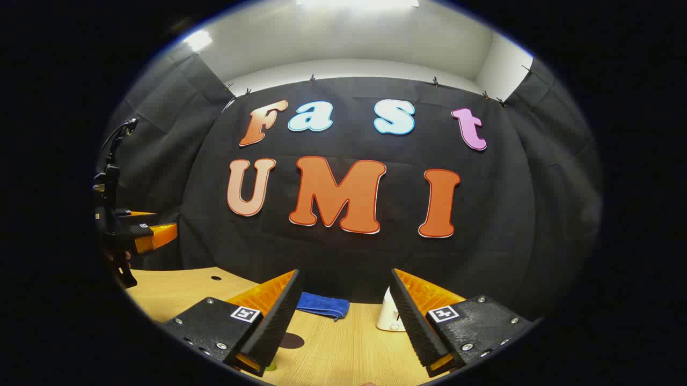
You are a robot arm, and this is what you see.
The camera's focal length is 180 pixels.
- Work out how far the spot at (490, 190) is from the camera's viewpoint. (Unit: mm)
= 503
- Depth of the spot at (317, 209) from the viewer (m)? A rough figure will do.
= 0.57
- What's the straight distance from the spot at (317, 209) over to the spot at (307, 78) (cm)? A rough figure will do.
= 95
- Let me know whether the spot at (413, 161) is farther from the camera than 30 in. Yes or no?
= No
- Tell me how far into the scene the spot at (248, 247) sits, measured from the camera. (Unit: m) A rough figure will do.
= 0.61
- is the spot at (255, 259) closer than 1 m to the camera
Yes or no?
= Yes
